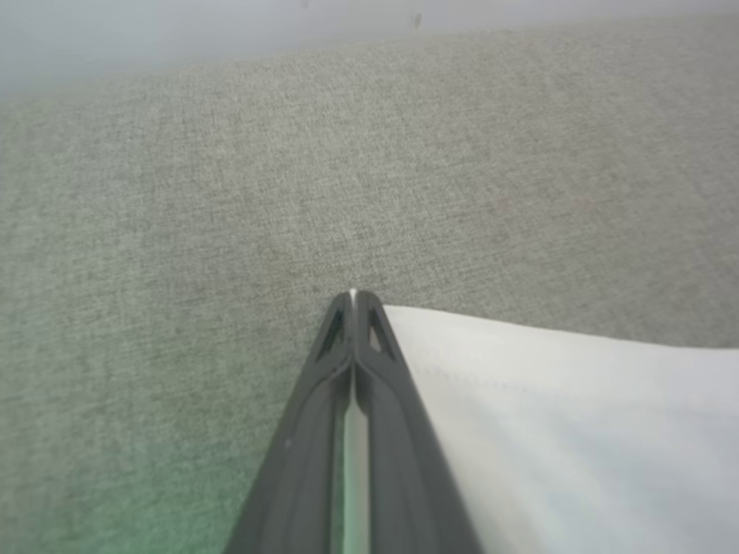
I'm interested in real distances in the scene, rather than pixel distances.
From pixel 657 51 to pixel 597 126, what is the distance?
0.058 meters

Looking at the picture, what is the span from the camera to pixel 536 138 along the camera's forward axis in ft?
0.406

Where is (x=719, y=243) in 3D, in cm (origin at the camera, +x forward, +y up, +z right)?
(11.5, 1.0, 10.6)

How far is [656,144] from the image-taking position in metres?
0.128

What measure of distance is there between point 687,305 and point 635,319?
17 mm

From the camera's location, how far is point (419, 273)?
0.331 feet

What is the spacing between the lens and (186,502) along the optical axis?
0.072m

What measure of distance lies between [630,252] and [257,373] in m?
0.108

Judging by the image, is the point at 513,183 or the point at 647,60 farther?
the point at 647,60

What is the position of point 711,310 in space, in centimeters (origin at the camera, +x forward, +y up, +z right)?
(10.6, -0.9, 9.6)

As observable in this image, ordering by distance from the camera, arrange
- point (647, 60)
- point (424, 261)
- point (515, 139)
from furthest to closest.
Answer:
1. point (647, 60)
2. point (515, 139)
3. point (424, 261)

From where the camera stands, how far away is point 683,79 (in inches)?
5.64

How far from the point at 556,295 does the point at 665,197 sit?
54mm

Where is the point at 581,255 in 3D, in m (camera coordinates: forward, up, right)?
(0.108, 0.006, 0.059)

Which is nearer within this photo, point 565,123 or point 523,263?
point 523,263

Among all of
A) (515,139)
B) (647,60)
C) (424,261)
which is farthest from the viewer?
(647,60)

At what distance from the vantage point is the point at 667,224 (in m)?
0.115

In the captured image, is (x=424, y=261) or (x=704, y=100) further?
(x=704, y=100)

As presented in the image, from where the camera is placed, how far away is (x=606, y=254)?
0.356 ft

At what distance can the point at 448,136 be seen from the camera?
0.122 meters

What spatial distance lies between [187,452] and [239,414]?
1.3cm

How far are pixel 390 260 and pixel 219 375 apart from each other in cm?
5.2

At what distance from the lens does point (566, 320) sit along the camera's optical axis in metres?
0.101
